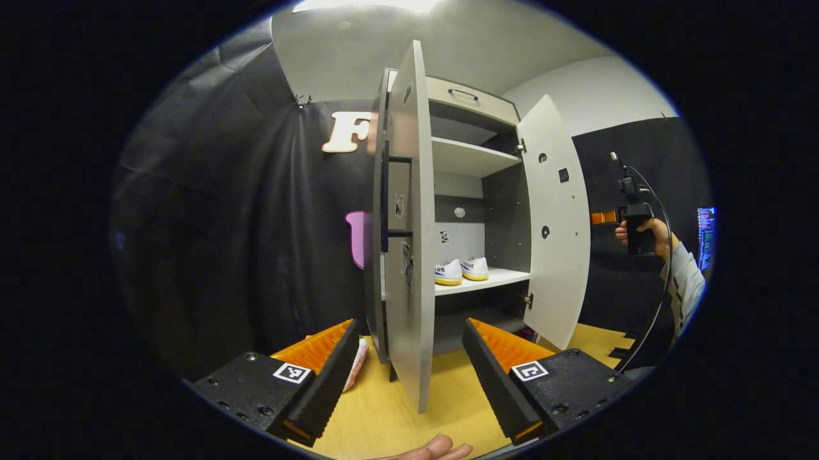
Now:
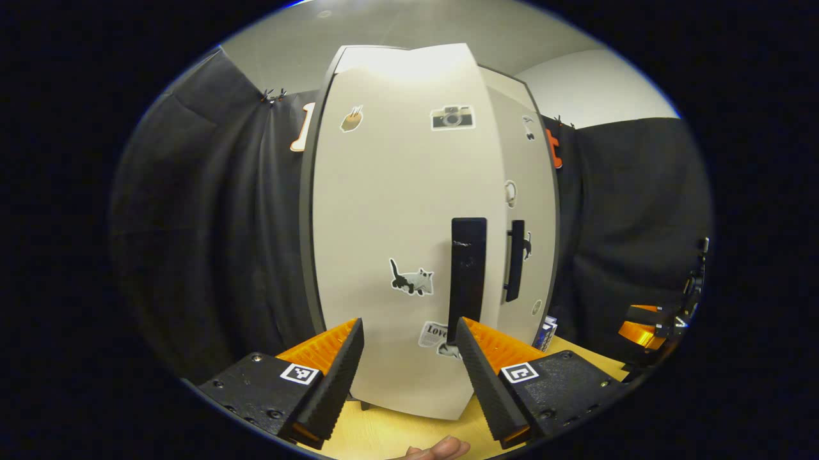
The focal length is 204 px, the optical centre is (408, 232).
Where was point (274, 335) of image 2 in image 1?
[291, 321]
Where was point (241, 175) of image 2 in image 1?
[277, 166]
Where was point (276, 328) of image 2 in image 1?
[293, 314]
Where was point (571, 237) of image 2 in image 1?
hidden
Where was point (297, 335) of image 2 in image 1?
[315, 321]
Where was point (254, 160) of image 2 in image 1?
[287, 155]
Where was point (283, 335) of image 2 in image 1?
[300, 322]
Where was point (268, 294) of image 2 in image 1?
[290, 278]
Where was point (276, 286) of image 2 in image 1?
[300, 270]
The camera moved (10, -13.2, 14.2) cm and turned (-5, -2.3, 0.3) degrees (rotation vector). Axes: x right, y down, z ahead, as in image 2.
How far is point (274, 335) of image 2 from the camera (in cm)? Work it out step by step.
In image 1: (291, 321)
Lens distortion: too large to triangulate
Estimated depth ≈ 66.4 cm
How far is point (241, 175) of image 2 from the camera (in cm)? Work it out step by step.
In image 1: (277, 166)
Lens distortion: too large to triangulate
Estimated depth ≈ 56.3 cm
